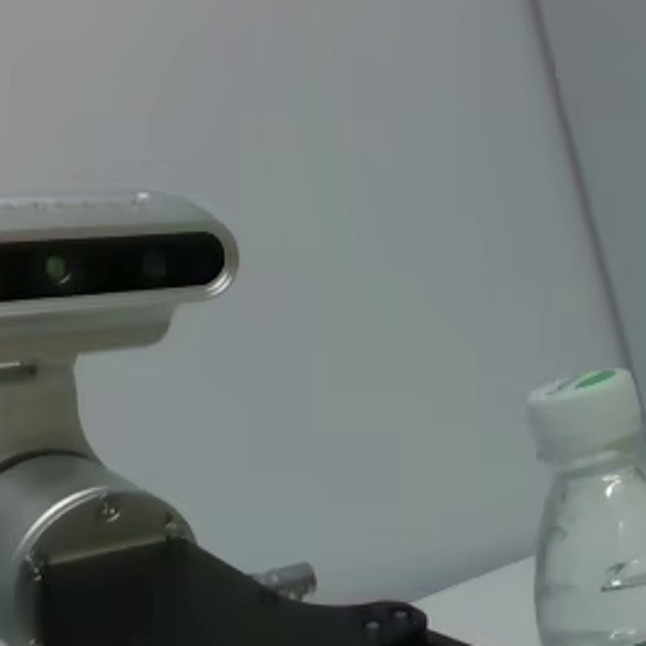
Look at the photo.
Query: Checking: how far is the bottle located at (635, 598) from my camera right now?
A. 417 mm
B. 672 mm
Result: A
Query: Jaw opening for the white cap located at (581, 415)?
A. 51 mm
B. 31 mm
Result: B
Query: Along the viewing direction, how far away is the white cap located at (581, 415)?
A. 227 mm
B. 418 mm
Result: B
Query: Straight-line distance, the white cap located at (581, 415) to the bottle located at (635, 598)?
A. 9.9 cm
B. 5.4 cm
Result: B
